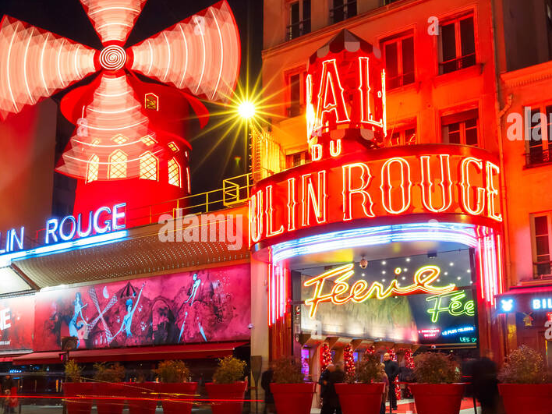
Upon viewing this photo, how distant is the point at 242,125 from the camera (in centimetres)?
2830

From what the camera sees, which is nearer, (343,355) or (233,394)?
(233,394)

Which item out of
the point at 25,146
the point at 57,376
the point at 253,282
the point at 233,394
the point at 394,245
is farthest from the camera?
the point at 25,146

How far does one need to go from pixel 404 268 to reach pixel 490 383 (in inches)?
376

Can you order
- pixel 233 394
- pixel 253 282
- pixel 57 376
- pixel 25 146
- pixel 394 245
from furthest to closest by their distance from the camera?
pixel 25 146
pixel 57 376
pixel 253 282
pixel 394 245
pixel 233 394

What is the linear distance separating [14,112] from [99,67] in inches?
163

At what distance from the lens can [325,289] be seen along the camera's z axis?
64.5 feet

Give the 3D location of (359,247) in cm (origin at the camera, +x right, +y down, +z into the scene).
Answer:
(215, 107, 1777)

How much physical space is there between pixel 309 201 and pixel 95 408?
955 centimetres

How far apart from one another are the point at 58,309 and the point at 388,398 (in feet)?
49.5

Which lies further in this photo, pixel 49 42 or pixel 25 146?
pixel 25 146

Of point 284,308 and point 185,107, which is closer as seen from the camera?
point 284,308

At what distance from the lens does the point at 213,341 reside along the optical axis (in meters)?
21.8

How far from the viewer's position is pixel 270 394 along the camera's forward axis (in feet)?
49.1

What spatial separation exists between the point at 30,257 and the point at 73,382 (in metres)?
10.1

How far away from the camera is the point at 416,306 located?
91.2 ft

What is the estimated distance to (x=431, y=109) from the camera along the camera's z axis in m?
19.5

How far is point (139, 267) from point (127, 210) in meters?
2.46

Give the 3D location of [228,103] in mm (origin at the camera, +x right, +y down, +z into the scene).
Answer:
(-1788, -3833, 25330)

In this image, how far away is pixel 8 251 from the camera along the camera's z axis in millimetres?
26953

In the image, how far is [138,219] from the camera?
2448 centimetres

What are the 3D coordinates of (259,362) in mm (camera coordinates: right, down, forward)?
(-499, 4658, 19912)

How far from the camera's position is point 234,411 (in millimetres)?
14304
